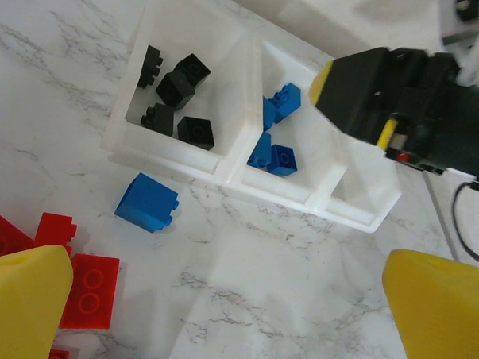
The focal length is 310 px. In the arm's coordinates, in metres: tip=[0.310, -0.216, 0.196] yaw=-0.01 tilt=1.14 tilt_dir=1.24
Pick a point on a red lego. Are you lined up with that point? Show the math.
Red lego: pixel (90, 305)
Going straight down, the gripper lands at: (95, 305)
Offset right in the picture ≈ -0.003 m
Offset up in the picture ≈ 0.000 m
Picture right, in the arm's axes = (cos(yaw), sin(yaw)) = (cos(-0.01), sin(-0.01)) = (1.000, -0.010)
Picture up, in the arm's axes = (-sin(yaw), cos(yaw)) = (0.010, 1.000)
Move = offset right × picture right + offset up × picture up = -0.003 × (1.000, -0.010) + 0.000 × (0.010, 1.000) = (-0.003, 0.000) m
Target = tip + move = (0.310, -0.216) + (-0.003, 0.000) = (0.307, -0.216) m
Length of the move = √((-0.003)² + 0.000²) = 0.003 m
Lined up (within 0.02 m)? 0.003 < 0.02, so yes
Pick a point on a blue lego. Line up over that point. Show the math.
Blue lego: pixel (146, 206)
Going straight down, the gripper lands at: (95, 305)
Offset right in the picture ≈ 0.022 m
Offset up in the picture ≈ 0.076 m
Picture right, in the arm's axes = (cos(yaw), sin(yaw)) = (cos(-0.01), sin(-0.01)) = (1.000, -0.010)
Picture up, in the arm's axes = (-sin(yaw), cos(yaw)) = (0.010, 1.000)
Move = offset right × picture right + offset up × picture up = 0.022 × (1.000, -0.010) + 0.076 × (0.010, 1.000) = (0.023, 0.076) m
Target = tip + move = (0.310, -0.216) + (0.023, 0.076) = (0.333, -0.140) m
Length of the move = √(0.023² + 0.076²) = 0.079 m
Already lined up (within 0.02 m)? 0.079 ≥ 0.02, so no
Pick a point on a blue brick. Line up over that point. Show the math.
Blue brick: pixel (287, 98)
Going straight down, the gripper lands at: (95, 305)
Offset right in the picture ≈ 0.179 m
Offset up in the picture ≈ 0.255 m
Picture right, in the arm's axes = (cos(yaw), sin(yaw)) = (cos(-0.01), sin(-0.01)) = (1.000, -0.010)
Picture up, in the arm's axes = (-sin(yaw), cos(yaw)) = (0.010, 1.000)
Move = offset right × picture right + offset up × picture up = 0.179 × (1.000, -0.010) + 0.255 × (0.010, 1.000) = (0.182, 0.253) m
Target = tip + move = (0.310, -0.216) + (0.182, 0.253) = (0.492, 0.037) m
Length of the move = √(0.182² + 0.253²) = 0.312 m
Already lined up (within 0.02 m)? 0.312 ≥ 0.02, so no
